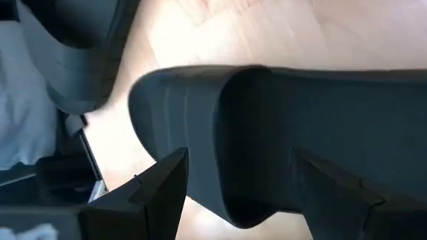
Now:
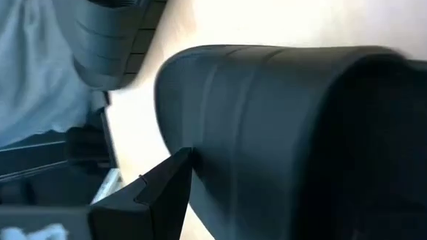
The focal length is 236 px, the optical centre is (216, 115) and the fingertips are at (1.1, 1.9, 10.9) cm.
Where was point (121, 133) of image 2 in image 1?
[102, 150]
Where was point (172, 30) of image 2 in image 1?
[135, 57]
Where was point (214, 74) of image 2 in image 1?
[169, 92]
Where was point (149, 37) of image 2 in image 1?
[116, 65]
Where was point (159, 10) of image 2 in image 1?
[122, 43]
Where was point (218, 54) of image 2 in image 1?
[170, 76]
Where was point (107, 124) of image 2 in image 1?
[88, 144]
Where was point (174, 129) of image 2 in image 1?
[151, 138]
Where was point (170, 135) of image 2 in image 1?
[149, 142]
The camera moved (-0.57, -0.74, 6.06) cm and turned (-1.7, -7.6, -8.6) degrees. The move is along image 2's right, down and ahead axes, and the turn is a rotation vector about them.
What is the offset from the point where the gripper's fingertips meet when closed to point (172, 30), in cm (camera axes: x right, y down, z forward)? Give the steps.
Match in image 1: (135, 57)
Lens distortion: small
Corrected for the turn = (135, 57) rotated by (1.7, 7.6, 8.6) degrees = (178, 43)
Parallax in y = 43 - 30 = 13 px
Pixels from centre = 43 - 115 = -72 px
Depth = (focal length * move down - pixels from centre * move ahead) / parallax = (236 * (-0.74) - (-72) * 6.06) / 13 = (-174.64 - (-436.32)) / 13 = 261.68 / 13 = 20.1 cm
Right of the camera = (x - centre x) * depth / focal length = (172 - 216) * 20.1 / 236 = -3.7 cm
Down from the camera = (y - centre y) * depth / focal length = (30 - 115) * 20.1 / 236 = -7.2 cm
From the fingertips = (right, down, depth) - fingertips = (-3.7, -7.2, 20.1) - (1.1, 1.9, 10.9) = (-4.8, -9.1, 9.2) cm
Between the fingers? no
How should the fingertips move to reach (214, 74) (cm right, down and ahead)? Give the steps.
Match in image 1: (169, 92)
Lens distortion: small
Corrected for the turn = (169, 92) rotated by (1.7, 7.6, 8.6) degrees = (205, 81)
Parallax in x = 205 - 214 = -9 px, too small to triangulate
Depth ~ 10.2 cm
Right of the camera = (x - centre x) * depth / focal length = (214 - 216) * 10.2 / 236 = -0.1 cm
Down from the camera = (y - centre y) * depth / focal length = (74 - 115) * 10.2 / 236 = -1.8 cm
From the fingertips = (right, down, depth) - fingertips = (-0.1, -1.8, 10.2) - (1.1, 1.9, 10.9) = (-1.2, -3.7, -0.7) cm
Between the fingers? no
